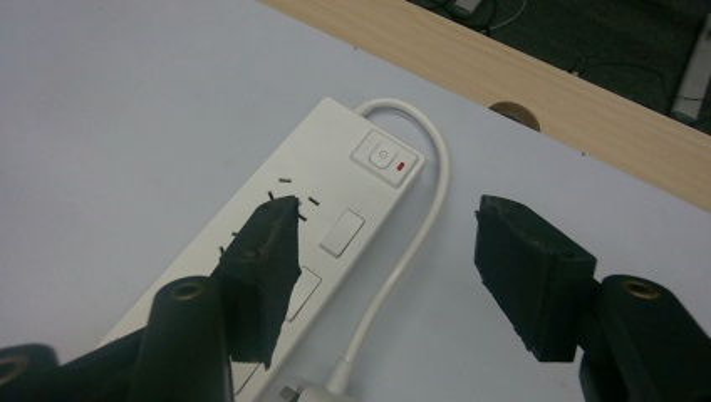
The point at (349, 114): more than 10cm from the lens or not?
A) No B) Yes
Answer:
B
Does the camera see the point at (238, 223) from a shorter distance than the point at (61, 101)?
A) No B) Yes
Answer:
B
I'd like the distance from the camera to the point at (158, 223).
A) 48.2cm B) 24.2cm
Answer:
B
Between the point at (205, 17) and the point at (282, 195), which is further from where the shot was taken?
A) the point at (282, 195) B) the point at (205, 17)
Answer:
B
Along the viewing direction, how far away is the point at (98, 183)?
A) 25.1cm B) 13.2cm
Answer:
A
